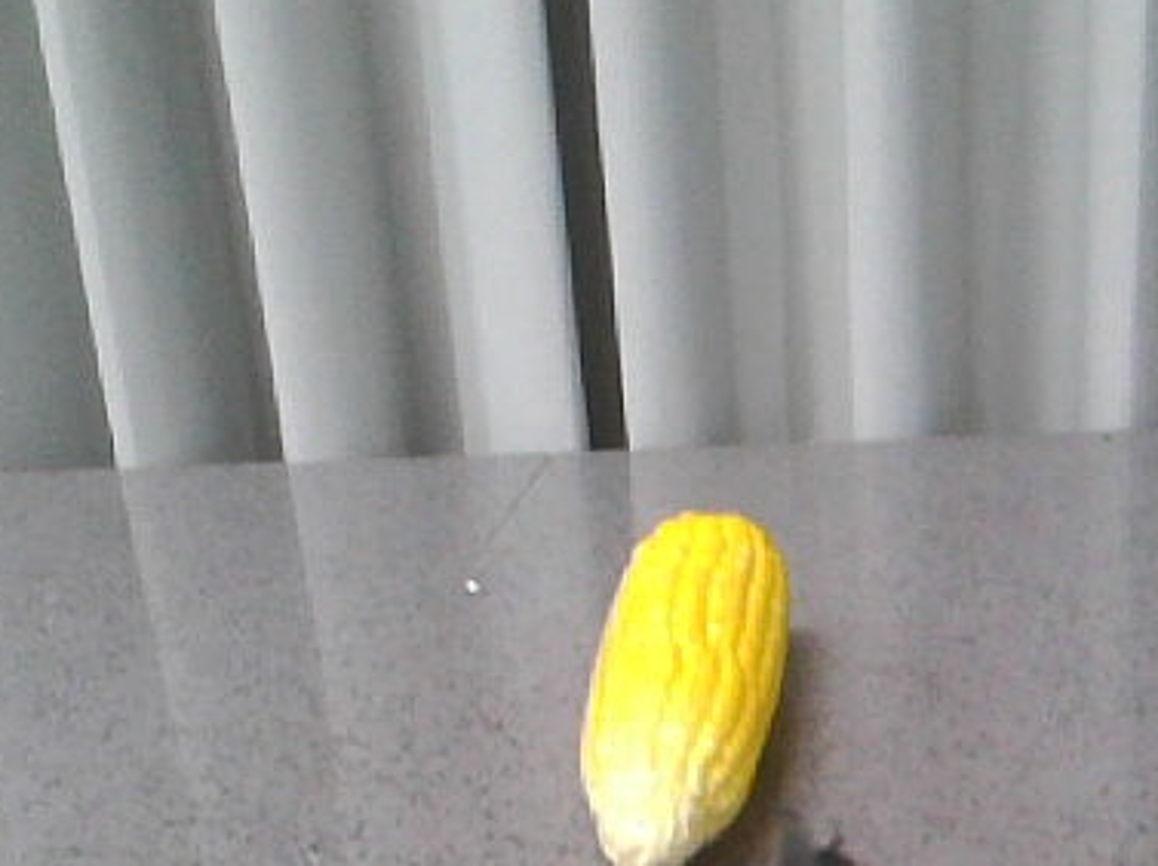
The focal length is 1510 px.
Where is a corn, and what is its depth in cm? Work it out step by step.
Location: (692, 643)
Endpoints: (595, 675), (768, 718)
Apparent size = √((768 − 595)² + (718 − 675)²) = 178 px
Actual size ≈ 4.4 cm
Distance = focal length × actual size / apparent size = 1510 × 4.4 / 178 = 37.3 cm
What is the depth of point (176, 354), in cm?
75.8
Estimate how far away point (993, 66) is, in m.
0.70
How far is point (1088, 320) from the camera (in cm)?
72.3
